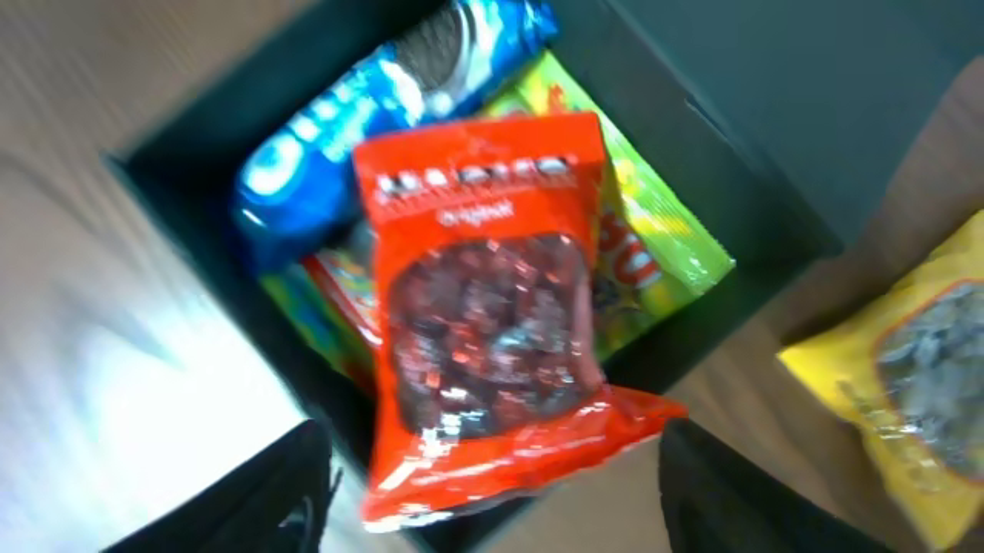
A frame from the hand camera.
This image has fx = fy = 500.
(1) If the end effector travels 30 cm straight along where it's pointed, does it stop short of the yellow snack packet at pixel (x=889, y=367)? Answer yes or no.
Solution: No.
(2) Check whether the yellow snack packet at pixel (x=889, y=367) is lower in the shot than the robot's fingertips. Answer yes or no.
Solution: No.
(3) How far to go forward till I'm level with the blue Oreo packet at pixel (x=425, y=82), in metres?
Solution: 0.16 m.
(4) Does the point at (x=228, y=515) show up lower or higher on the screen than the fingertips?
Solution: Lower.
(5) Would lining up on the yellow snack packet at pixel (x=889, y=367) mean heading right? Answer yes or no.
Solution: Yes.
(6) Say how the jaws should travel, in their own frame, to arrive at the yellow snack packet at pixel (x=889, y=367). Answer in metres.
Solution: Right 0.19 m, down 0.06 m, forward 0.12 m.
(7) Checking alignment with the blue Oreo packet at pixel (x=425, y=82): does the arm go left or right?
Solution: Left.
